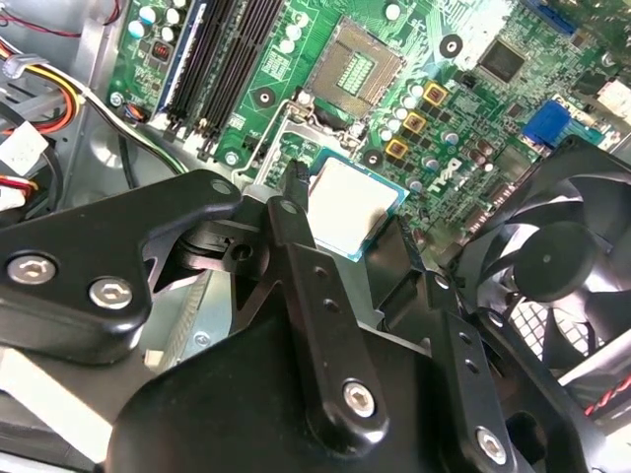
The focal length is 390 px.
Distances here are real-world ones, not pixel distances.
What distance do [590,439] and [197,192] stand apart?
0.108 metres

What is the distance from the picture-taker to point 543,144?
23.6 cm

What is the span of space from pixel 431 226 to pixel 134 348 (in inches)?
9.19

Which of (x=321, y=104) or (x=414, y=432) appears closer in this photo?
(x=414, y=432)

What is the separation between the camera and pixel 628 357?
13.0cm

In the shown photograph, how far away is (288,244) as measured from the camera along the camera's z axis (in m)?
0.092

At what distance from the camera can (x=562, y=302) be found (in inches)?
6.15

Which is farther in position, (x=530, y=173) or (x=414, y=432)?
(x=530, y=173)

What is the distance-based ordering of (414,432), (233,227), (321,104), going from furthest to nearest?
(321,104), (233,227), (414,432)

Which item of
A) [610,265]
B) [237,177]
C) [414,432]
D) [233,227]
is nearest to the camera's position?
[414,432]

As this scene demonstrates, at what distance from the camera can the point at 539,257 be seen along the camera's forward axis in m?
0.170

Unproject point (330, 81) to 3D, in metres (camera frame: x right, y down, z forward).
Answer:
(0.009, -0.086, 0.218)

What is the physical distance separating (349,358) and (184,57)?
18.4 cm

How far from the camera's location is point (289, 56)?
213 mm

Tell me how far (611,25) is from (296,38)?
0.466 ft

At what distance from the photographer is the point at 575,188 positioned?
7.33 inches

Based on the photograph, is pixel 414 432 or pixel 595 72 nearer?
pixel 414 432

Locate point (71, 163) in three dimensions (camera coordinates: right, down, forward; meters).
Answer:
(-0.158, -0.046, 0.252)

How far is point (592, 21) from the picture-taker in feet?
0.559

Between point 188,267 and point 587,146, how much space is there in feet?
0.575

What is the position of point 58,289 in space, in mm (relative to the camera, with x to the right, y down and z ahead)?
(-40, 9, 60)

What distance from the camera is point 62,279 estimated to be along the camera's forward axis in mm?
62

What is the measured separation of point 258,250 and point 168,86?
131 mm
